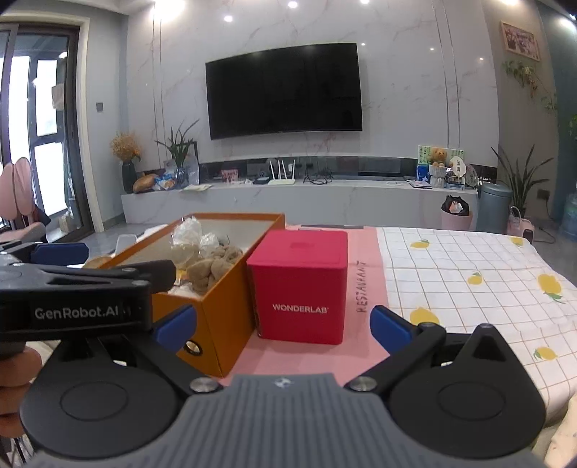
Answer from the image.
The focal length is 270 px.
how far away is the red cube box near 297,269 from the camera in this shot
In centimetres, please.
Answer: Approx. 29.5 cm
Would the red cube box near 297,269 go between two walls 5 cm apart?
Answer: No
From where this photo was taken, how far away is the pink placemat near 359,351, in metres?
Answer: Approx. 0.316 m
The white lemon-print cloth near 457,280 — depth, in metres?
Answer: Approx. 0.435 m
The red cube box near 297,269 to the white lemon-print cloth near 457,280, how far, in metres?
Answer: Approx. 0.348 m
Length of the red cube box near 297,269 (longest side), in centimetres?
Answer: Approx. 15.2 cm
